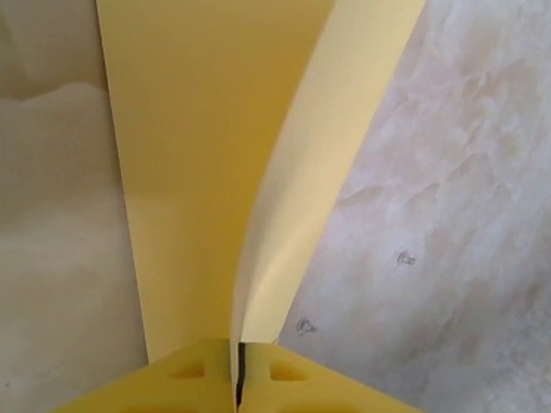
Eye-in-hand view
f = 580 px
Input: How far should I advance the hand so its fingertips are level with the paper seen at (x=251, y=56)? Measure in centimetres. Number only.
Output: 5
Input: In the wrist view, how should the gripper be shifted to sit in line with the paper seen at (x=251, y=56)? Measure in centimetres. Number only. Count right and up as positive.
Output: (0, 4)
